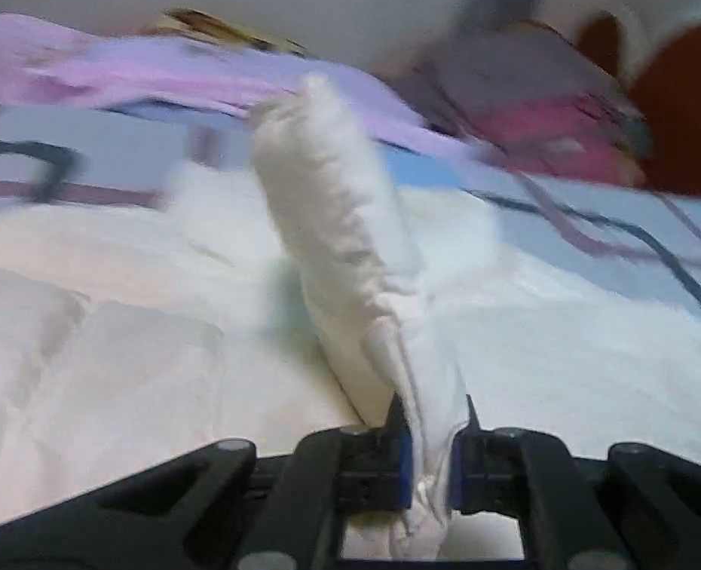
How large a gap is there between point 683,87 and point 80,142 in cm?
147.2

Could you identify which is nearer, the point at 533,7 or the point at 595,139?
the point at 595,139

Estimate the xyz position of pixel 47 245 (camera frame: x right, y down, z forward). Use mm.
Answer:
(-164, -20, 272)

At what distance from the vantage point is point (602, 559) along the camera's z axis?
58mm

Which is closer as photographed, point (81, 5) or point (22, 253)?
point (22, 253)

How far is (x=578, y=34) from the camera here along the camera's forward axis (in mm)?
1703

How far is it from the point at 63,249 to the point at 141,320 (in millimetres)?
65

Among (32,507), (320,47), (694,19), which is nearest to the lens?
(32,507)

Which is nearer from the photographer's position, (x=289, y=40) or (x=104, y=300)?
(x=104, y=300)

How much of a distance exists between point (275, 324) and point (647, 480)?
0.722 feet

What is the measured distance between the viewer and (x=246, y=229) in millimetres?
323

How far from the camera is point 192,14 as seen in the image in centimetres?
132.5

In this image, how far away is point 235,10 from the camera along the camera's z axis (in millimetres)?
1529

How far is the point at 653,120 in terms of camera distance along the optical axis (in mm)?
1374

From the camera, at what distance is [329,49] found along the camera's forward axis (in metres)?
1.662

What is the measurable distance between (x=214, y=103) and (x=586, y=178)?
3.135ft

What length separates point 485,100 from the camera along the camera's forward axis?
1340mm

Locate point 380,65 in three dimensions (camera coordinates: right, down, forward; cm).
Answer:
(8.2, -70.7, 172.9)

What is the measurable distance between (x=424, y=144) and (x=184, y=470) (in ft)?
2.114

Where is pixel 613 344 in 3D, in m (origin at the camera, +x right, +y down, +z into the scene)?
(0.163, 0.038, 0.323)

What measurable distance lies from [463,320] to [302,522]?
0.251 metres

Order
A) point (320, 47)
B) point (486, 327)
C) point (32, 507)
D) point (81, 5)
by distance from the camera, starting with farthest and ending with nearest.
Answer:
point (320, 47) > point (81, 5) > point (486, 327) > point (32, 507)

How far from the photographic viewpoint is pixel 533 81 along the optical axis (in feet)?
4.395
